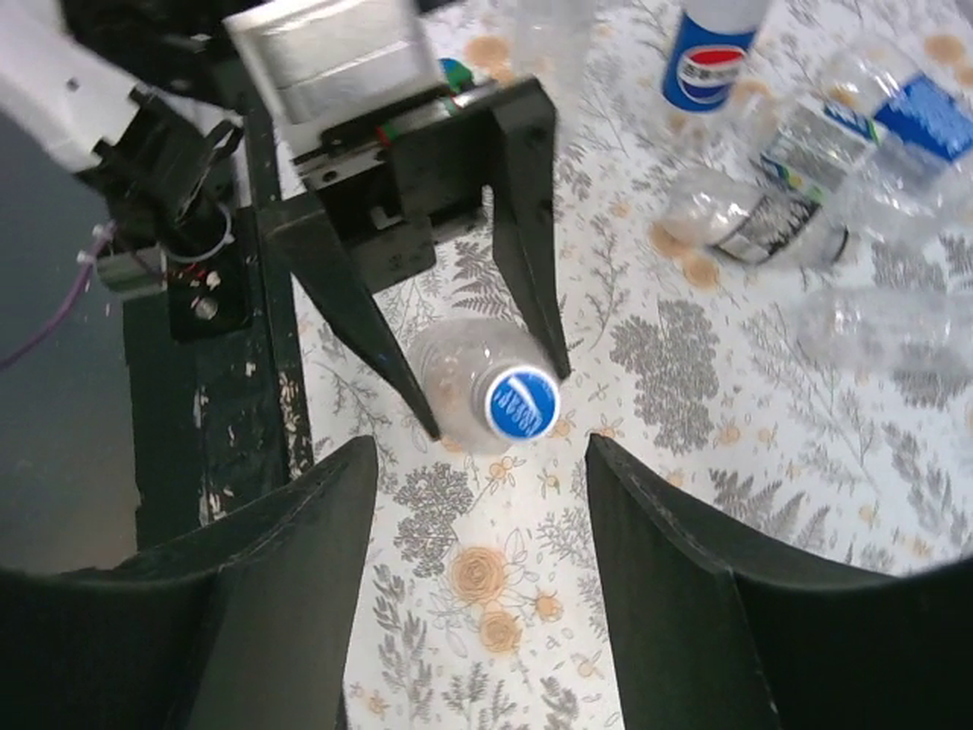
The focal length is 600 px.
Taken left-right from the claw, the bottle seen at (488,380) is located 0.2cm to the right.
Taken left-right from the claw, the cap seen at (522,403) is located 1.4cm to the right.
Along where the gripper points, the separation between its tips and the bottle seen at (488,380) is 5.8cm.
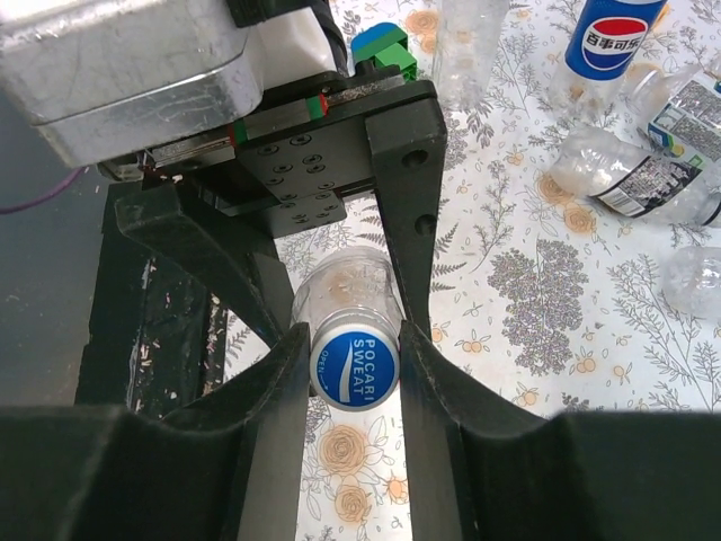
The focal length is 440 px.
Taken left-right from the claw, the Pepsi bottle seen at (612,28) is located 20.9cm to the right.
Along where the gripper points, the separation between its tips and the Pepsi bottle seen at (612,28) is 31.1cm.
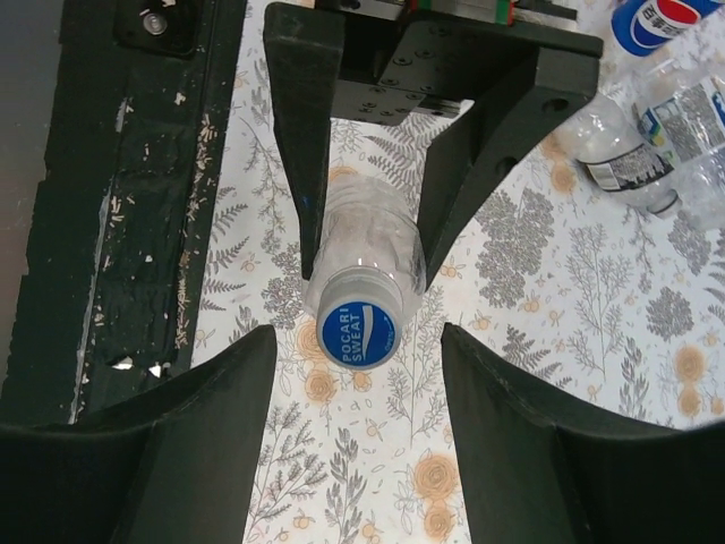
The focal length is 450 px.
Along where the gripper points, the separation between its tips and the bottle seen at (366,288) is 1.4cm.
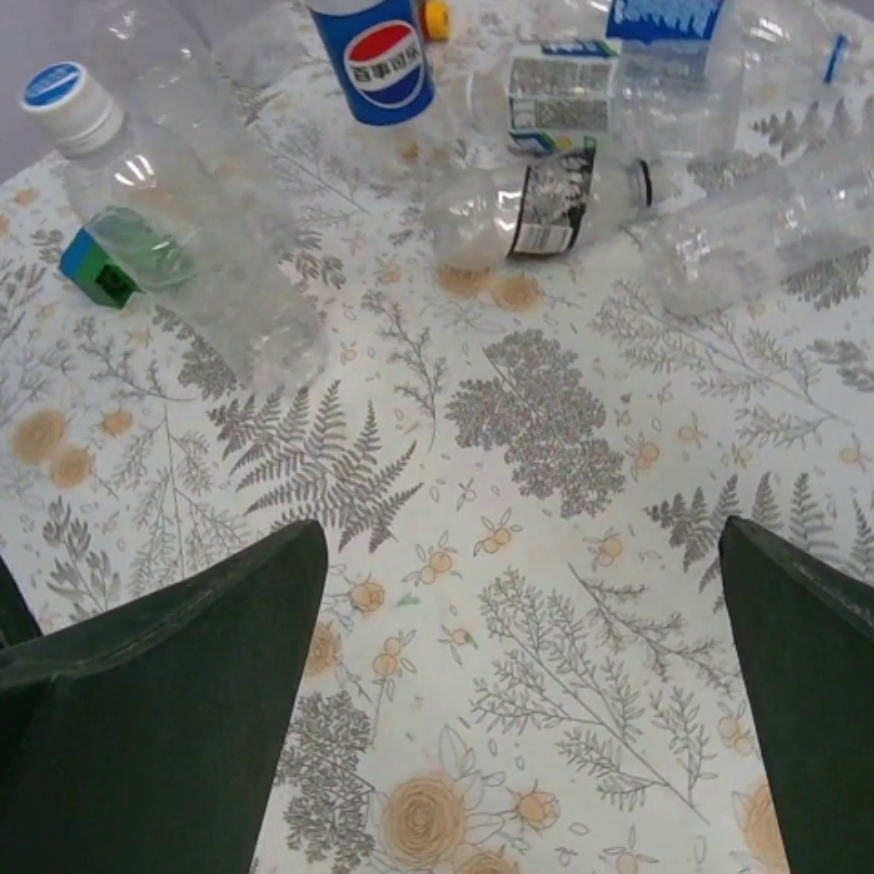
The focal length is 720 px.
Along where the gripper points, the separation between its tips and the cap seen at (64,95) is 20.3cm.
